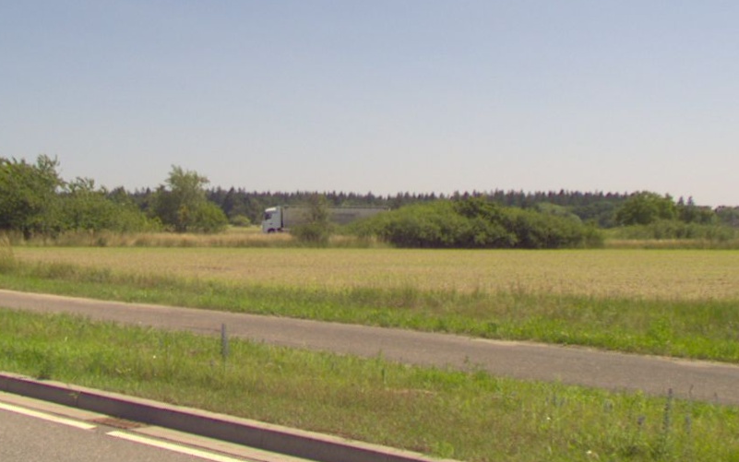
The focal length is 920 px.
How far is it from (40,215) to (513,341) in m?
64.8

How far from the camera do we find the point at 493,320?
1376 cm

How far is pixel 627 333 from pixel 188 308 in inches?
282

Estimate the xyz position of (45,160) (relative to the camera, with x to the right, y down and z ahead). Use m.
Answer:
(-26.84, -5.63, 73.22)

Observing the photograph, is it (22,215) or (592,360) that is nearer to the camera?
(592,360)

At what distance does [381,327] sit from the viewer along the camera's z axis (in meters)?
13.3

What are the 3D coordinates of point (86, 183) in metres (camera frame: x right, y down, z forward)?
(-24.22, -3.91, 76.03)

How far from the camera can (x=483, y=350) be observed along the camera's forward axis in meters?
11.1

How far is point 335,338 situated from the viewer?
1153 centimetres

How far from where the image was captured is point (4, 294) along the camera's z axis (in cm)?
1759

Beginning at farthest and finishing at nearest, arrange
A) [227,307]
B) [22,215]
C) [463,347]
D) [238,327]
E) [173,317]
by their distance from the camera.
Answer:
[22,215]
[227,307]
[173,317]
[238,327]
[463,347]

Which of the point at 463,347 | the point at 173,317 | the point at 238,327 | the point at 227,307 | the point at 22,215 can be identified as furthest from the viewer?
the point at 22,215

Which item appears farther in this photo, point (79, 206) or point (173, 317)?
point (79, 206)

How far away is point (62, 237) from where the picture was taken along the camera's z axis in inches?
2689

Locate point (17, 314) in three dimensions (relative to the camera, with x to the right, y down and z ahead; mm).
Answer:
(-5329, 1251, 13399)

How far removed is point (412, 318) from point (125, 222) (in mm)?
63824

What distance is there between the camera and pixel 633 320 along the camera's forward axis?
1331cm

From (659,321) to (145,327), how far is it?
6675 mm

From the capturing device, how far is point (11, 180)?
68.5 meters

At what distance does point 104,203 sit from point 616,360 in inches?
2774

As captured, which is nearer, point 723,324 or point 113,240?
point 723,324

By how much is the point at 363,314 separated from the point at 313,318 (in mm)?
760

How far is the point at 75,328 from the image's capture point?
1162 cm
